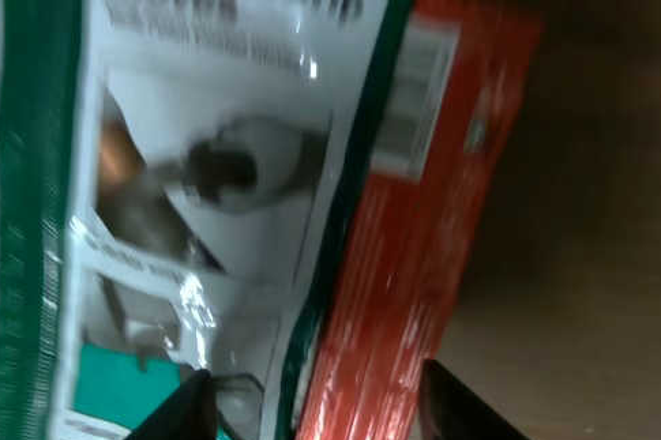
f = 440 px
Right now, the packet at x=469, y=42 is 8.3 centimetres from the gripper tips.
